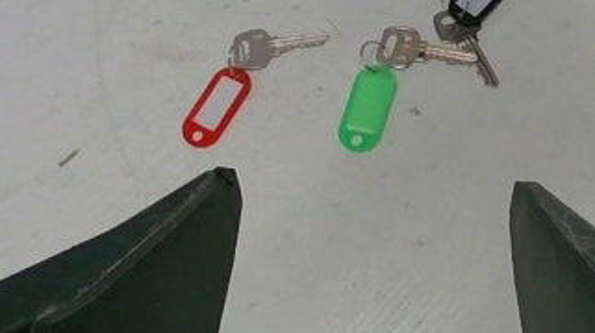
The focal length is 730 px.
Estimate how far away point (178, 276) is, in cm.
11.3
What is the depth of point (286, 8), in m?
0.41
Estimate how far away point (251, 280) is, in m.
0.35
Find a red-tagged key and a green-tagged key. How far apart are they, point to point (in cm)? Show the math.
Red-tagged key: at (227, 91), depth ≈ 39.0 cm
Green-tagged key: at (371, 97), depth ≈ 37.8 cm
Gap in the image plane ≈ 7.8 cm
Depth gap = 39.0 − 37.8 = 1.2 cm
Straight-line distance = √(gap in the image plane² + depth gap²) = √(7.8² + 1.2²) = 7.9 cm
